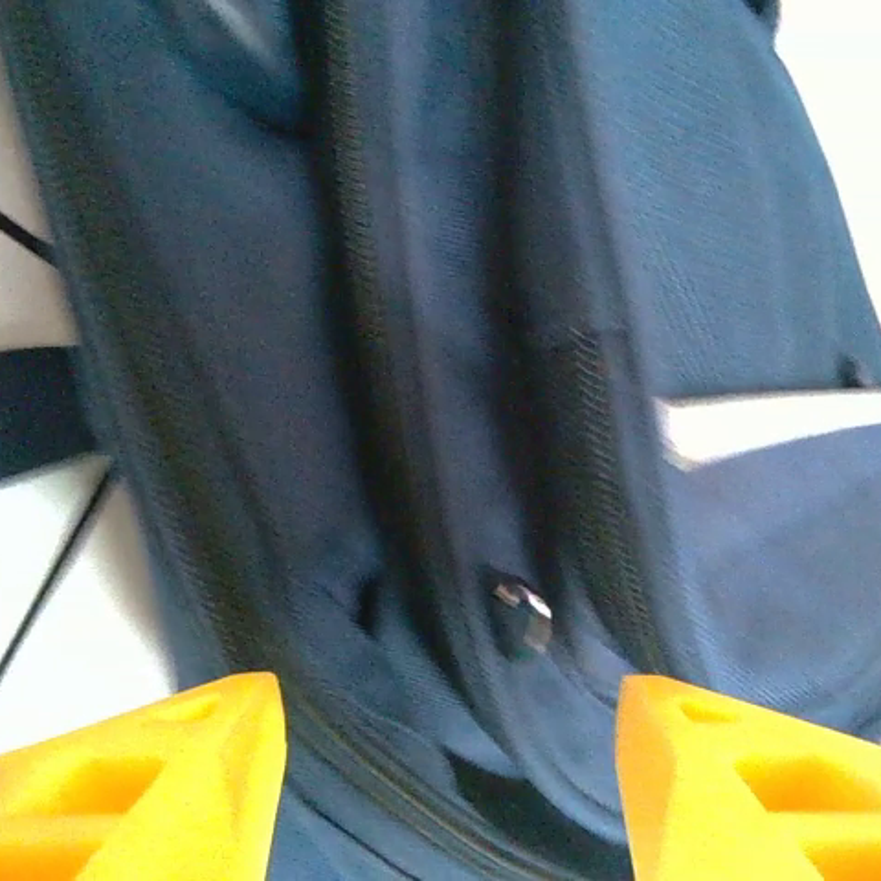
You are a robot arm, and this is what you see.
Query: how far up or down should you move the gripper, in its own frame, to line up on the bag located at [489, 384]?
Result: up by 3.0 centimetres
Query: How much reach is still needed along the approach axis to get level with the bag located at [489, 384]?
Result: 3.9 centimetres
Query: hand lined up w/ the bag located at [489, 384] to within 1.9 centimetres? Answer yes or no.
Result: no
